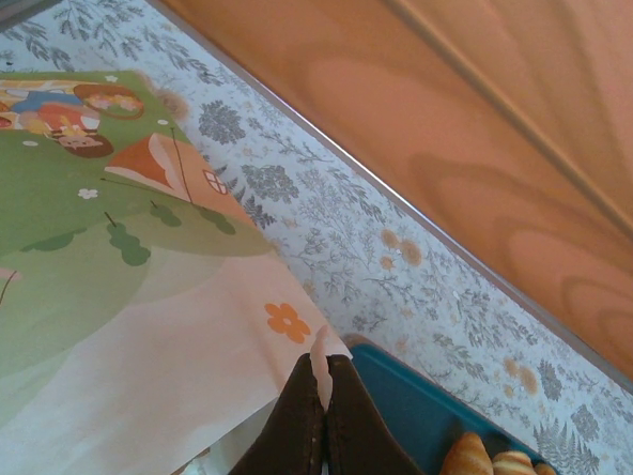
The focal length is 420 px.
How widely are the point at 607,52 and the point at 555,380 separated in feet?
1.55

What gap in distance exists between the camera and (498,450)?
50.7cm

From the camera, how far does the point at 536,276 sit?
27.28 inches

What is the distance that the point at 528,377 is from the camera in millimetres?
613

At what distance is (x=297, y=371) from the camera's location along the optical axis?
3.19 inches

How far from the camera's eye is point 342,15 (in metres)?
0.48

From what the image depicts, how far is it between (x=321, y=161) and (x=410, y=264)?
0.603 feet

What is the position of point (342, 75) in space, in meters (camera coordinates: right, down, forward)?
(0.034, -0.210, 0.536)

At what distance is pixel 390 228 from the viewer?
0.58 m

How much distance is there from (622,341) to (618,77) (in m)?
0.52

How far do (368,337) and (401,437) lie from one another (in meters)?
0.11

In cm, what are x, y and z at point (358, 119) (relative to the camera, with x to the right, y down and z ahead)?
(5.8, -16.3, 57.5)

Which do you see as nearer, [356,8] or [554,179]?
[356,8]

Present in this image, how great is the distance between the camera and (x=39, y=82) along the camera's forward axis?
1.186 feet

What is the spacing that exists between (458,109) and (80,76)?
0.43 meters

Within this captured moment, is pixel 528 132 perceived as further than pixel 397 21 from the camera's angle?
Yes

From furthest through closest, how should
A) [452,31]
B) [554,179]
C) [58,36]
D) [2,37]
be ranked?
[554,179] → [452,31] → [58,36] → [2,37]

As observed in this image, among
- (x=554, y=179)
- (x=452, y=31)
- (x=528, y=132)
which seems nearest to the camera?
(x=452, y=31)

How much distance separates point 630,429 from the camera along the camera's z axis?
0.71 meters

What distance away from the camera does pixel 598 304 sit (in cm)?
70.0

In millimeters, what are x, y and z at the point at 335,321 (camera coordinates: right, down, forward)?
(20, 92, 458)

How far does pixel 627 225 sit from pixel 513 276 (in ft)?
0.60

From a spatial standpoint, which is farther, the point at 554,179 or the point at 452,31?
the point at 554,179
